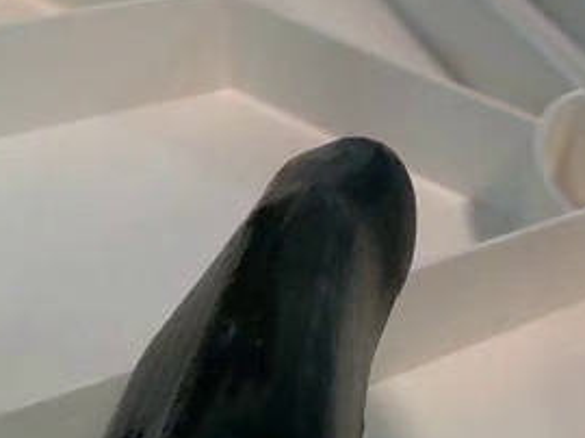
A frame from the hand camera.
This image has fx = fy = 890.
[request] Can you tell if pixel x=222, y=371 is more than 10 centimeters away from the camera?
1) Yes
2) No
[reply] 2
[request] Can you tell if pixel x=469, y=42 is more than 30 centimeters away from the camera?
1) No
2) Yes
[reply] 1
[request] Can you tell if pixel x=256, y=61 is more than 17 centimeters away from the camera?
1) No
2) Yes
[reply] 2
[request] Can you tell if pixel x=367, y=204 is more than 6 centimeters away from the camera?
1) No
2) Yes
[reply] 2
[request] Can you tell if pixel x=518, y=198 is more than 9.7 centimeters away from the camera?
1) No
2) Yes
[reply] 2
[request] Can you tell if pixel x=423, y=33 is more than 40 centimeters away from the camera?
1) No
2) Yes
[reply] 1
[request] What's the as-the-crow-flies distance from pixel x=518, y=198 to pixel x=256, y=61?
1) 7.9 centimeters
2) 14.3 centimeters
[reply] 1
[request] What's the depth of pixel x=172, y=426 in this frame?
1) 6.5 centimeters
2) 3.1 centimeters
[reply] 1
